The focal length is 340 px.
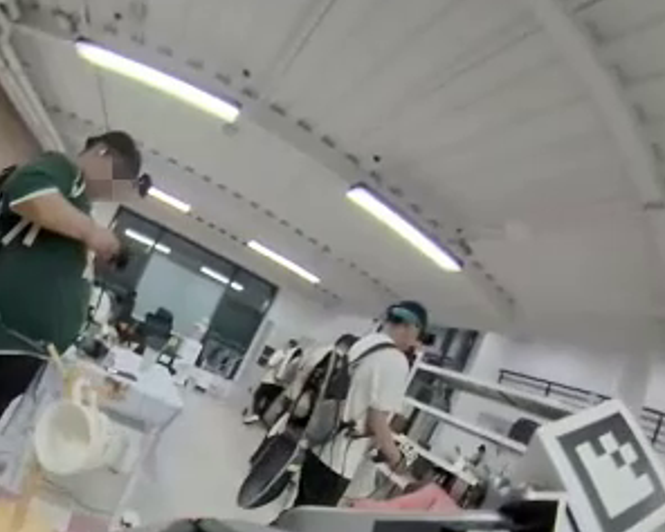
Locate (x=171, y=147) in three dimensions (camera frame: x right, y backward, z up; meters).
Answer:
(-1.775, -3.774, 1.515)

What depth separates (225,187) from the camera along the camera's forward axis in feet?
14.542

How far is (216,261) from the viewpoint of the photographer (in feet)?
16.339

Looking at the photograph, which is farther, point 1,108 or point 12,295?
point 1,108

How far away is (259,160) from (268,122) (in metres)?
0.914

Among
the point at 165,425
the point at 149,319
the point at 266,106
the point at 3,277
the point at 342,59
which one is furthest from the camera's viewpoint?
the point at 149,319

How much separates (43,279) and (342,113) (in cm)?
232.2

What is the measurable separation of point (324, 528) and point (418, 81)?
239.1 centimetres

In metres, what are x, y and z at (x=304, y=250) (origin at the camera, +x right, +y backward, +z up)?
(-0.395, -5.089, 0.230)

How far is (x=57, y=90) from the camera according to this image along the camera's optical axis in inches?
116.52

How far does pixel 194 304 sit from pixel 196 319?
9.62 inches

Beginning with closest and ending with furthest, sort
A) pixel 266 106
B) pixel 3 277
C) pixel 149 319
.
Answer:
1. pixel 3 277
2. pixel 266 106
3. pixel 149 319

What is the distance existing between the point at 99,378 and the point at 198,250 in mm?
4087

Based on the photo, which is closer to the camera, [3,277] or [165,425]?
[3,277]

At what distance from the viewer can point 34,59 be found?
2.434m

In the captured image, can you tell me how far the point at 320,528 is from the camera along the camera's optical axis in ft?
0.418

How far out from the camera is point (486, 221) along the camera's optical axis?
3.085m

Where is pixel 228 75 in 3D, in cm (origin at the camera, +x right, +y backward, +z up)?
(-67.7, -249.6, 150.0)

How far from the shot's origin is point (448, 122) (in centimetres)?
232.4

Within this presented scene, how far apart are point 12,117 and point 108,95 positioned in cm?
121.7

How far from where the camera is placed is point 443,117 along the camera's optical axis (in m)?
2.309

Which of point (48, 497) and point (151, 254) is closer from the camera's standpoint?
point (48, 497)

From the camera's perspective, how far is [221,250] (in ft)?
16.345
